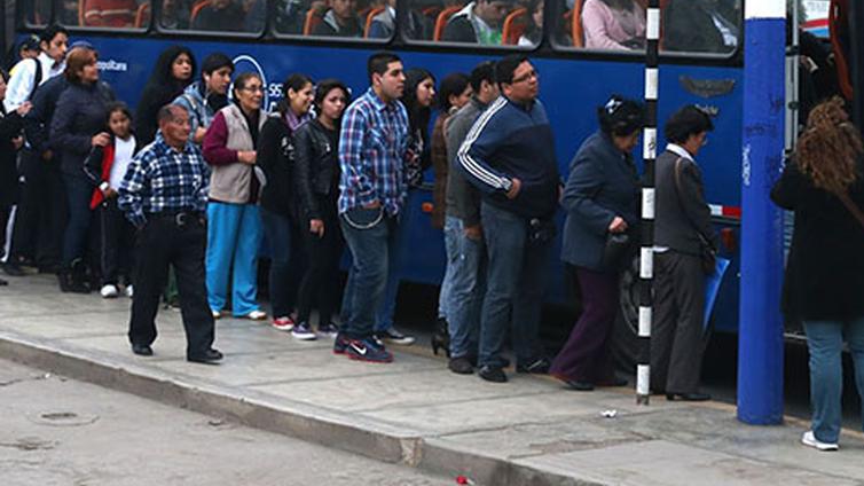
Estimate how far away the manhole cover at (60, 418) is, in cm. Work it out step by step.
Edge pixels: (30, 418), (99, 418)
Physical size ~ 36.1 cm
Size in pixels = 99 - 30 = 69 px
Focal length ~ 2020 px
Depth = focal length * physical size / size in pixels = 2020 * 36.1 / 69 = 1056.8 cm
